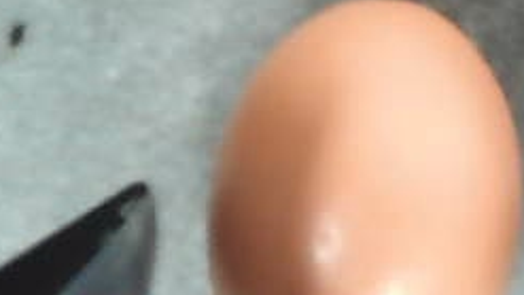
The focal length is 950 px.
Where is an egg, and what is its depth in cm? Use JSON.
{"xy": [365, 215], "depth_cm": 11.8}
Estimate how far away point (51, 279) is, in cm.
9.8
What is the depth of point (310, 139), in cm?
12.1
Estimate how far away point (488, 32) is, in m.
0.16
